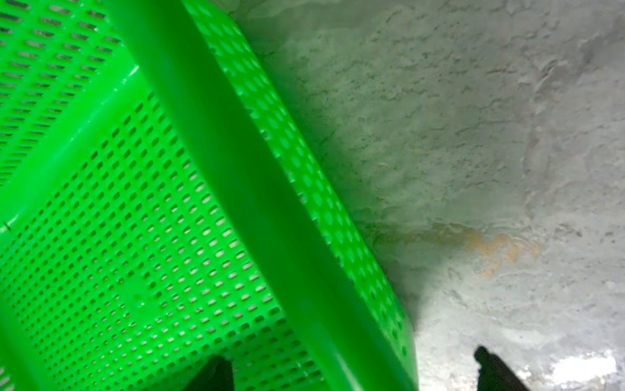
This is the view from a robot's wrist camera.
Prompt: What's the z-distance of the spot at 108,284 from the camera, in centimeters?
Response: 24.3cm

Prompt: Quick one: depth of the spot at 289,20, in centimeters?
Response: 15.9cm

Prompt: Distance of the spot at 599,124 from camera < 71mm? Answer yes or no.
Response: no

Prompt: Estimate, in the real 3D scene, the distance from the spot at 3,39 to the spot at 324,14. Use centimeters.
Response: 12.0cm

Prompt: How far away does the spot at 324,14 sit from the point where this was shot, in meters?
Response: 0.152m

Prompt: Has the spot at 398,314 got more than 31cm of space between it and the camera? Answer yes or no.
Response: no

